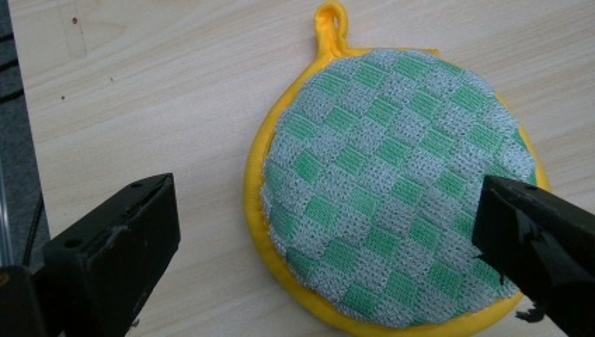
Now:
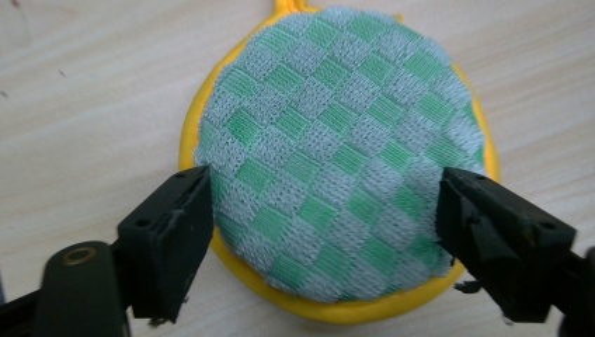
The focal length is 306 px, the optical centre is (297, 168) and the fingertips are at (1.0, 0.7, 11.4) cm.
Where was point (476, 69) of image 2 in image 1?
[488, 72]
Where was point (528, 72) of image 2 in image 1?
[539, 74]
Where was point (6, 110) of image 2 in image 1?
[63, 111]
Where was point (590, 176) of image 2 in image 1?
out of view
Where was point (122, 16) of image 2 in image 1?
[165, 30]
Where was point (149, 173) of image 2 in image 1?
[185, 167]
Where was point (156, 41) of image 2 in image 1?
[194, 51]
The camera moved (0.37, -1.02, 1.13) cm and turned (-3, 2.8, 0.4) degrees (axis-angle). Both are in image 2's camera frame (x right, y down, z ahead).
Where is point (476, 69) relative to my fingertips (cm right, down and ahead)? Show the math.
In image 1: (488, 72)
Lens distortion: small
Without the rotation = (488, 72) rotated by (3, -2.8, -0.4) degrees = (470, 56)
Disparity in y = 56 - 69 = -13 px
Pixels from centre = 56 - 168 = -112 px
Depth = (focal length * move down - pixels from centre * move ahead) / disparity = (306 * (-1.02) - (-112) * 1.13) / (-13) = (-312.12 - (-126.56)) / (-13) = -185.56 / (-13) = 14.3 cm
Right of the camera = (x - centre x) * depth / focal length = (476 - 297) * 14.3 / 306 = 8.4 cm
Down from the camera = (y - centre y) * depth / focal length = (69 - 168) * 14.3 / 306 = -4.6 cm
From the fingertips = (right, down, depth) - fingertips = (8.4, -4.6, 14.3) - (1.0, 0.7, 11.4) = (7.4, -5.3, 2.9) cm
Between the fingers? no
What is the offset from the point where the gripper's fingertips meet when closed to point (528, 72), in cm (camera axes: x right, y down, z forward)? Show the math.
In image 1: (539, 74)
Lens distortion: small
Without the rotation = (539, 74) rotated by (3, -2.8, -0.4) degrees = (519, 58)
Disparity in y = 58 - 72 = -14 px
Pixels from centre = 58 - 168 = -110 px
Depth = (focal length * move down - pixels from centre * move ahead) / disparity = (306 * (-1.02) - (-110) * 1.13) / (-14) = (-312.12 - (-124.3)) / (-14) = -187.82 / (-14) = 13.4 cm
Right of the camera = (x - centre x) * depth / focal length = (528 - 297) * 13.4 / 306 = 10.1 cm
Down from the camera = (y - centre y) * depth / focal length = (72 - 168) * 13.4 / 306 = -4.2 cm
From the fingertips = (right, down, depth) - fingertips = (10.1, -4.2, 13.4) - (1.0, 0.7, 11.4) = (9.1, -4.9, 2.0) cm
Between the fingers? no
